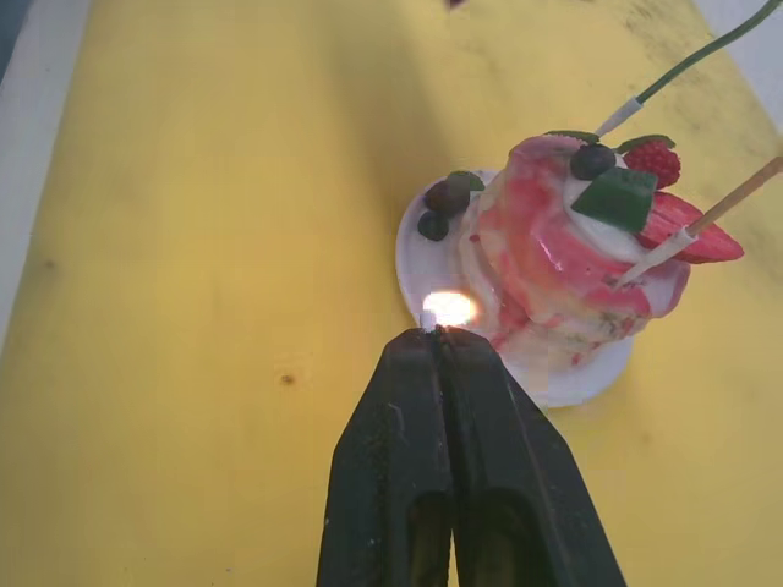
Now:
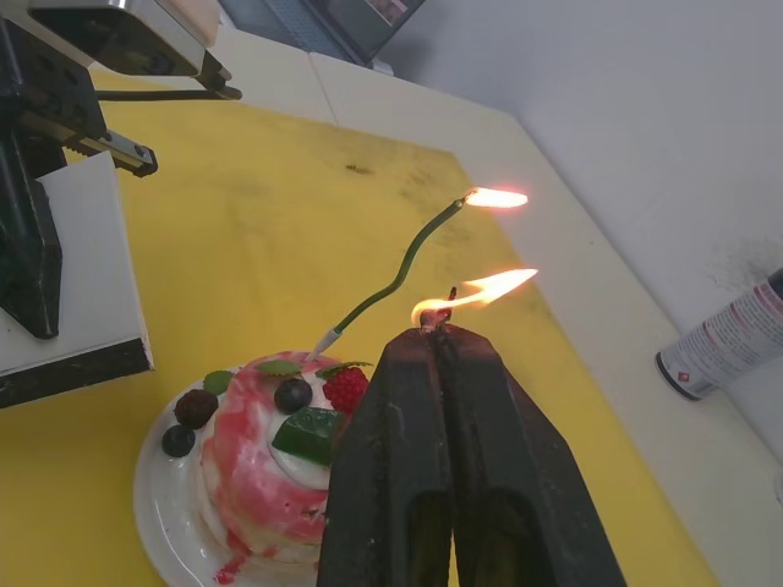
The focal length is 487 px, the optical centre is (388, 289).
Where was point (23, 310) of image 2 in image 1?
moved
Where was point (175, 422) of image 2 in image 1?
[427, 209]
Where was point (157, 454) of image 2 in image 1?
[413, 235]
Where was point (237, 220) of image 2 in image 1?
[459, 33]
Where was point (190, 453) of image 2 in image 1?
[446, 236]
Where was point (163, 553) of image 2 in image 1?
hidden
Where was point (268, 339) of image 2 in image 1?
[499, 152]
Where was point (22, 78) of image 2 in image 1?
out of view
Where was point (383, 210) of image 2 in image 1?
[605, 40]
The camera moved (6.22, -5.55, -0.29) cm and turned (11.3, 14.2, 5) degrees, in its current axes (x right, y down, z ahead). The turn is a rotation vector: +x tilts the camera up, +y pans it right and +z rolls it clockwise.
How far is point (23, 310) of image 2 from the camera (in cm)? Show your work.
Same point in image 1: it moved, so can't triangulate
Estimated depth ≈ 15.9 cm
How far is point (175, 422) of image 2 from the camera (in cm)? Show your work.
Same point in image 1: (427, 209)
Lens distortion: small
With the camera's turn undone = (427, 209) rotated by (-11.3, -14.2, -5) degrees = (303, 308)
Shift in x = 303 - 175 = 128 px
Pixels from centre = 303 - 388 = -85 px
Depth = (focal length · move right - pixels from centre · move ahead) / shift = (487 · 6.22 - (-85) · (-0.29)) / 128 = (3029.14 - 24.65) / 128 = 3004.49 / 128 = 23.5 cm
